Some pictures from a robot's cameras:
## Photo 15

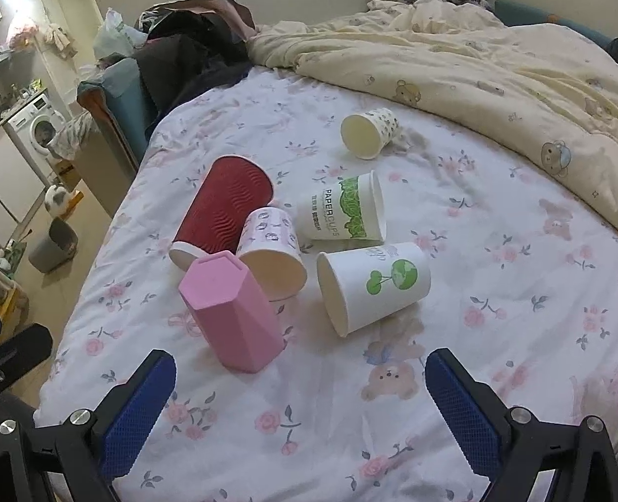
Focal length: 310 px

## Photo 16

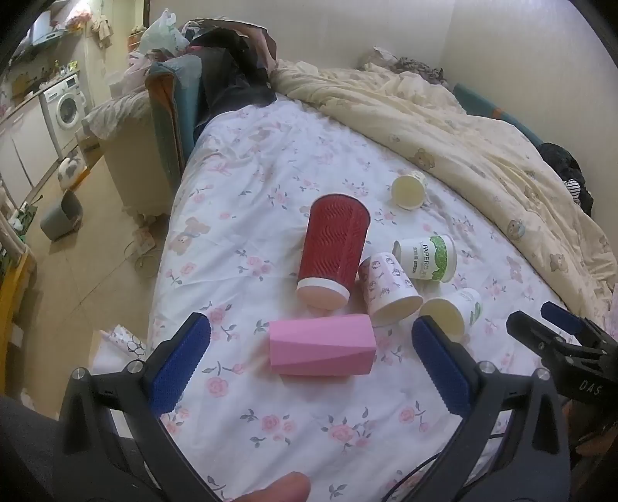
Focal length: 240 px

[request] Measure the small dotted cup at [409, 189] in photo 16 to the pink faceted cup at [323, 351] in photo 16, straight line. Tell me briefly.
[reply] I get 34.8 cm.
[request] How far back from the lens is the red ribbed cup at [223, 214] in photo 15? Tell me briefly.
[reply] Somewhere near 30.5 cm.
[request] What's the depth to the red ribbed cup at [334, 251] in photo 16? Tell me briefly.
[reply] The camera is 26.0 cm from the red ribbed cup at [334, 251] in photo 16.
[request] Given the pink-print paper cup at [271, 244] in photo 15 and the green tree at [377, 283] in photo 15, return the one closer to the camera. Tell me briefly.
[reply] The green tree is closest.
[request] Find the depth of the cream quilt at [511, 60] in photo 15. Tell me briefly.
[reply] Roughly 51.7 cm from the viewpoint.
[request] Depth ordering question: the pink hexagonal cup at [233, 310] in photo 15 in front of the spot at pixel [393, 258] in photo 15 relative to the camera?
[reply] yes
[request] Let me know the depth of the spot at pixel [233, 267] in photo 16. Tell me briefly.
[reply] About 28.7 cm.
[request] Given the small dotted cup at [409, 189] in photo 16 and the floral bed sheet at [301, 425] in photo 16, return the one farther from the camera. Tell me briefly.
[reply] Probably the small dotted cup.
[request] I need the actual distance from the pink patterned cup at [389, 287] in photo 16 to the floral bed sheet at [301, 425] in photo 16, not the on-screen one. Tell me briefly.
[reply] About 17.0 cm.
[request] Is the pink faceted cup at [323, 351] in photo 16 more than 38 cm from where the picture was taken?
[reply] no
